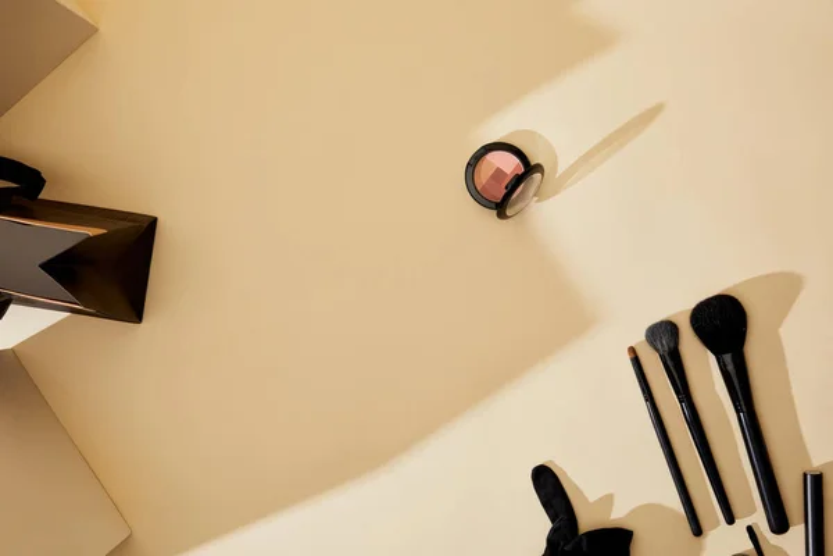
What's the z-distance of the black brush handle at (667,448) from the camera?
65.8cm
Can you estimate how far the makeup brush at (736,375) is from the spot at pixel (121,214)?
51.0cm
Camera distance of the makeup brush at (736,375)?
64.4cm
